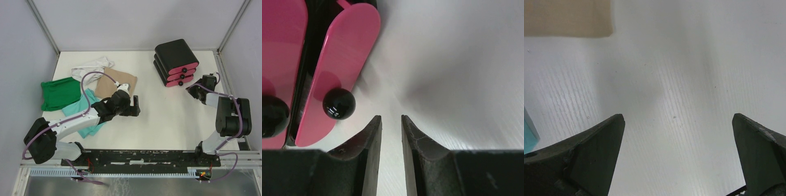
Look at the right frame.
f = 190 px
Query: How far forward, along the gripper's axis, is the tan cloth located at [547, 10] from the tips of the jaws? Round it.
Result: approximately 9cm
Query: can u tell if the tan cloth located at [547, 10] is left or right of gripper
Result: left
